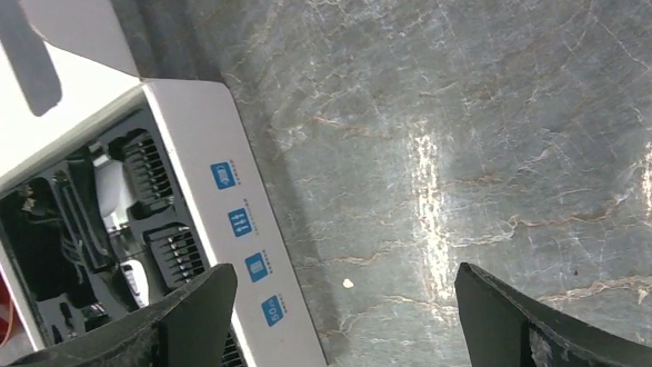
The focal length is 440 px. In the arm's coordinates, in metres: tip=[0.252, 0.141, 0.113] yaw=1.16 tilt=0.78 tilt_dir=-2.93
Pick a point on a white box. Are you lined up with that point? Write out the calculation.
White box: at (92, 83)
Spot straight below the gripper: (441, 210)
Offset right in the image ≈ -0.194 m
Offset up in the image ≈ 0.068 m
Image right, in the arm's axes = (cos(yaw), sin(yaw)) = (cos(1.16), sin(1.16)) = (0.399, 0.917)
Image up, in the arm's axes = (-sin(yaw), cos(yaw)) = (-0.917, 0.399)
Move = offset right × image right + offset up × image up = -0.194 × (0.399, 0.917) + 0.068 × (-0.917, 0.399) = (-0.140, -0.151) m
New position = tip + move = (0.252, 0.141) + (-0.140, -0.151) = (0.112, -0.010) m
Distance to move = √((-0.140)² + (-0.151)²) = 0.206 m
Lined up (within 0.02 m)? 0.206 ≥ 0.02, so no
